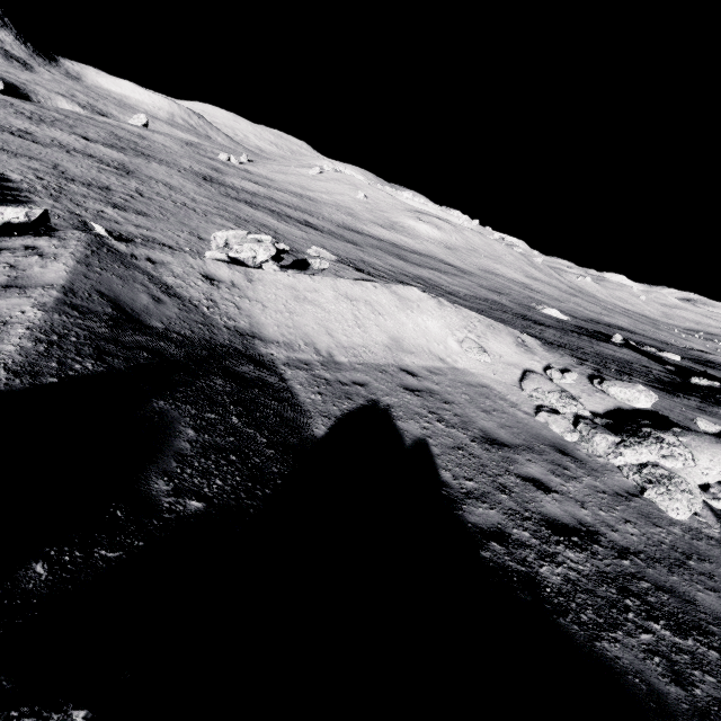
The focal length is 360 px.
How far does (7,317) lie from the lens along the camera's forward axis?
5039mm

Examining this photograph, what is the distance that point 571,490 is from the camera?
257 inches

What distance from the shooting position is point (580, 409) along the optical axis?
9.54 m

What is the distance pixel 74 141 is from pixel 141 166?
10413mm

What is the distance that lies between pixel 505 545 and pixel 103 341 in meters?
6.40

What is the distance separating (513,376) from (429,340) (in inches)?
108

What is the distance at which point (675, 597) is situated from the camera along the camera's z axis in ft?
15.5

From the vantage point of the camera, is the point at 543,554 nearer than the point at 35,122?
Yes

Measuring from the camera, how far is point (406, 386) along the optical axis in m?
8.69

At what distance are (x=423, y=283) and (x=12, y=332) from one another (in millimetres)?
48182

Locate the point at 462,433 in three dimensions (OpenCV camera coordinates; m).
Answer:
(2.08, 1.48, 7.36)

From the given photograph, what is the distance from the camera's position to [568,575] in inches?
183

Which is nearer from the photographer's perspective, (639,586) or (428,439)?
(639,586)

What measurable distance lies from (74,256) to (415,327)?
882 centimetres

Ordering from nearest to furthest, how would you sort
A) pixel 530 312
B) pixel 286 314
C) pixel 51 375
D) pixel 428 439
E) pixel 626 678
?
pixel 626 678 → pixel 51 375 → pixel 428 439 → pixel 286 314 → pixel 530 312

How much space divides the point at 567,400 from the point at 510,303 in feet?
182

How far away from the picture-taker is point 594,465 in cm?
766

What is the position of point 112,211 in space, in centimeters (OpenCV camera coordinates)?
(-2104, -1264, 3053)

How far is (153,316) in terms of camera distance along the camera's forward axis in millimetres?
6945

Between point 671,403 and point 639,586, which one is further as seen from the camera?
point 671,403

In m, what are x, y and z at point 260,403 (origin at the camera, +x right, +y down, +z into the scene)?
(-1.65, 0.72, 5.95)

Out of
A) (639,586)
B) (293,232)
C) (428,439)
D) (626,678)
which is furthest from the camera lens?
(293,232)

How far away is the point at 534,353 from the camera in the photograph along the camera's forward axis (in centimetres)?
1230
